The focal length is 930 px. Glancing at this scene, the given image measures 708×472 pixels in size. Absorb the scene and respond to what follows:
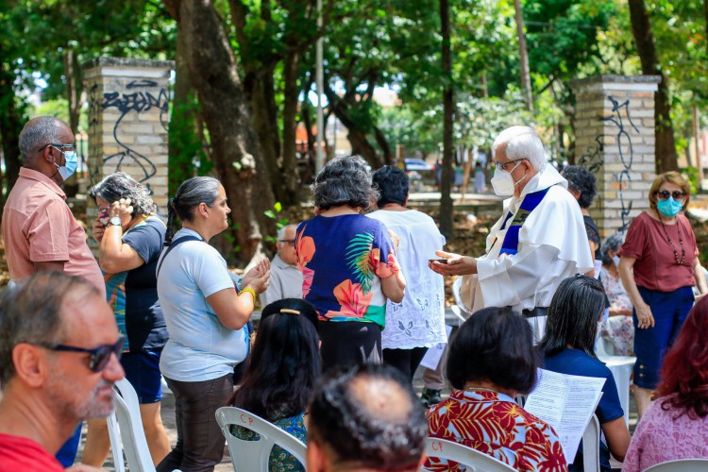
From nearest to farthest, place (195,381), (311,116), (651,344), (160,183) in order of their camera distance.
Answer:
1. (195,381)
2. (651,344)
3. (160,183)
4. (311,116)

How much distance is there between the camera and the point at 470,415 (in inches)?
114

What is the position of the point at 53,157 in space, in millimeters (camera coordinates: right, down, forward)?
(-1389, -364, 4281)

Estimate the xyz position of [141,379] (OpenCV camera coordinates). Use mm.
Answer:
(-1073, 721, 4672)

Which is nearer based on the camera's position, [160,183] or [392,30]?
[160,183]

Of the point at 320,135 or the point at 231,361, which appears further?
the point at 320,135

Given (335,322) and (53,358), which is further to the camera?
(335,322)

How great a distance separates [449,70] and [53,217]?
11.4m

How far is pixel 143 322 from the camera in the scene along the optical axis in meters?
4.65

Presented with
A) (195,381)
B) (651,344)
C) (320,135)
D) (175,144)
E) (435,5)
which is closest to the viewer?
(195,381)

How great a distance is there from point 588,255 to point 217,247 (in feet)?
24.7

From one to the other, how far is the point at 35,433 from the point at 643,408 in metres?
4.90

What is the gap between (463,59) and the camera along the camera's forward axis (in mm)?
18875

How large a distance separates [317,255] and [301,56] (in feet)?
51.9

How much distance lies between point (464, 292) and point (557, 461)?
2.36 m

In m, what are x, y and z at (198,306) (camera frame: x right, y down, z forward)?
(-0.68, 0.31, 4.08)

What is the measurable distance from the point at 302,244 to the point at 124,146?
4687 mm

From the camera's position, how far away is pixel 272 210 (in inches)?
420

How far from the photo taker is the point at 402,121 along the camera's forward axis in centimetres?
6700

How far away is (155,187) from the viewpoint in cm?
887

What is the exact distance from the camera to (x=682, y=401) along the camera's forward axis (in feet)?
9.58

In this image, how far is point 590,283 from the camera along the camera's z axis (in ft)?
12.5

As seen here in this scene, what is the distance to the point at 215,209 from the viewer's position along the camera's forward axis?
425cm
